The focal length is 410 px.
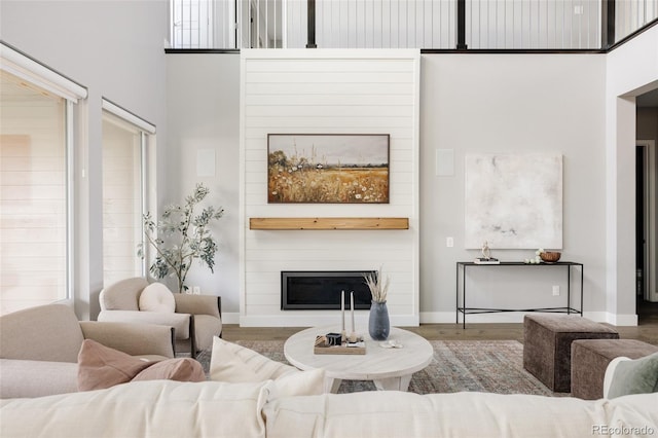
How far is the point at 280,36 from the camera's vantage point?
27.2 feet

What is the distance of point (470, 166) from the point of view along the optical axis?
4883 mm

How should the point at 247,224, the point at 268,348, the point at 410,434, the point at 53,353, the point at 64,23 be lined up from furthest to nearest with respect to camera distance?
the point at 247,224 → the point at 268,348 → the point at 64,23 → the point at 53,353 → the point at 410,434

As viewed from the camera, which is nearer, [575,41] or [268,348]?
[268,348]

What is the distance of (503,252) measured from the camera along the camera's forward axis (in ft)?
16.1

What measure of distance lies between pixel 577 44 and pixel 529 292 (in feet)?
11.3

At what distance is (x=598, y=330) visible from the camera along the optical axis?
291cm

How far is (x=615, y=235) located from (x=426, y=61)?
3.04 meters

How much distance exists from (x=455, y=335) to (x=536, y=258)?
1360mm

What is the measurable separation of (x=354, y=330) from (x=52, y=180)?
2.46 metres

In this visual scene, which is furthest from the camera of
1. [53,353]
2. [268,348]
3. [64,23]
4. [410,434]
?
[268,348]

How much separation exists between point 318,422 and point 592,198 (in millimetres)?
5207

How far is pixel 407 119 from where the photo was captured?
480 centimetres

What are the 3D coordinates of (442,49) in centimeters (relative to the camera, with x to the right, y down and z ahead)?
(135, -201, 484)

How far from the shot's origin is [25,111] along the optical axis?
8.80ft

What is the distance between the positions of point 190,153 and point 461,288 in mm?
3643

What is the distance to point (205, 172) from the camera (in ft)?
16.1

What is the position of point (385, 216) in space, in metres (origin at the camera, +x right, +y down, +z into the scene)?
(0.66, -0.03, 4.80)

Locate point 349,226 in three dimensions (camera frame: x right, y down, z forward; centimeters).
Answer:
(23, 9, 468)

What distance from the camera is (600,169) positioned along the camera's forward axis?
16.2 ft

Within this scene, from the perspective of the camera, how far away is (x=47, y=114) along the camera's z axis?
2936 mm

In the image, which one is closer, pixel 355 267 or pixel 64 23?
pixel 64 23

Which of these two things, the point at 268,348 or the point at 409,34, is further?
the point at 409,34
